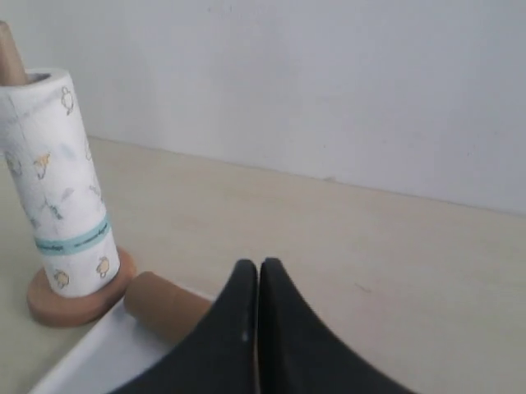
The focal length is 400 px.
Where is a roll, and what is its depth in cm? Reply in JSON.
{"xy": [44, 139], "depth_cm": 38.6}
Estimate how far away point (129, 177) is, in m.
0.78
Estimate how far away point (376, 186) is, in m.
0.69
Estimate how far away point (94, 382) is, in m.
0.41
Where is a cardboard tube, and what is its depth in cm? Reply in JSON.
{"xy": [165, 308], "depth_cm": 42.5}
